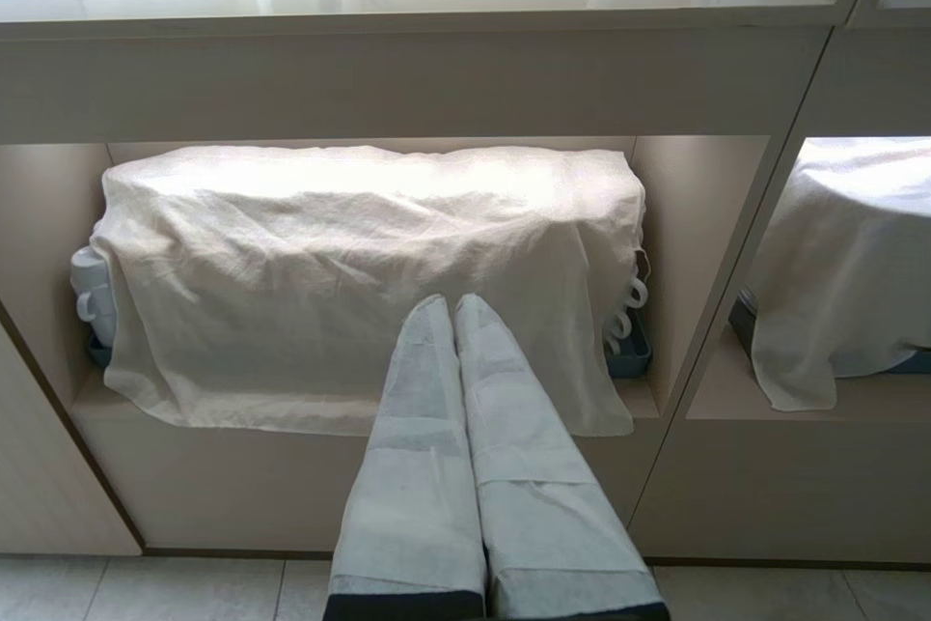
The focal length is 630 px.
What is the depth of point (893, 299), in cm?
78.3
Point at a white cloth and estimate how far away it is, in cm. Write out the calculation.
Location: (275, 248)
Endpoints: (114, 291), (628, 291)
Span in the image = 628 - 114 = 514 px
True span: about 67.4 cm
Distance from the camera = focal length * true span / span in the image = 630 * 67.4 / 514 = 82.6 cm
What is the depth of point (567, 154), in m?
0.900
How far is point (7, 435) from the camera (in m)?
0.884
